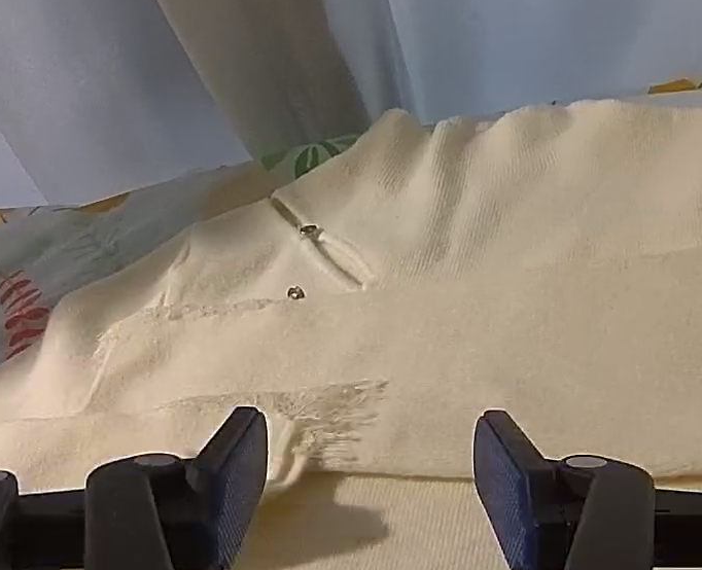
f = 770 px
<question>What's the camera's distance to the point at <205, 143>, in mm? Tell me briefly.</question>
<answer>The camera is separated from the point at <205, 143> by 577 millimeters.</answer>
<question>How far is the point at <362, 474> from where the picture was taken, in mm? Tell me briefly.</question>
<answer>The point at <362, 474> appears at a camera distance of 270 millimeters.</answer>
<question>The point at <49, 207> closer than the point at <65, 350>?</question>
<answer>no</answer>
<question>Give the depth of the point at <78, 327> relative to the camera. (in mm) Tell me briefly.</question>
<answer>From the viewpoint of this photo, the point at <78, 327> is 428 millimeters away.</answer>
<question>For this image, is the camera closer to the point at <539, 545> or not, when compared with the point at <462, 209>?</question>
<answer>yes</answer>
